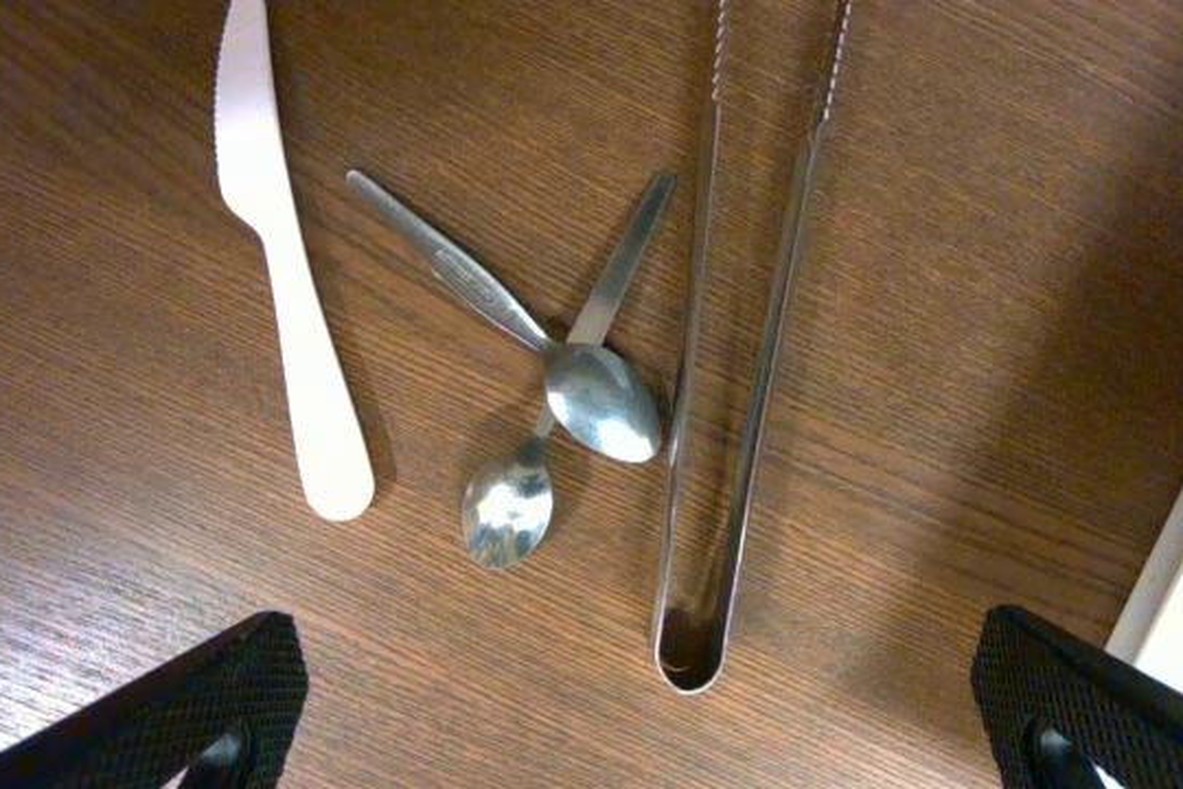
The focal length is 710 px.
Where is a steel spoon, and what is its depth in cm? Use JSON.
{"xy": [601, 397], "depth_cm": 22.0}
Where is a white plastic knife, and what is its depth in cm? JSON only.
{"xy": [331, 459], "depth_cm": 22.4}
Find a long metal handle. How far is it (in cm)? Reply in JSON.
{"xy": [454, 264], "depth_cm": 22.9}
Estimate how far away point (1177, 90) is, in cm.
24.0
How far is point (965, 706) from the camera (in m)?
0.23
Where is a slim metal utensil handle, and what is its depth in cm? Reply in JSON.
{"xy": [693, 678], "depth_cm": 22.9}
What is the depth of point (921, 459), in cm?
23.3
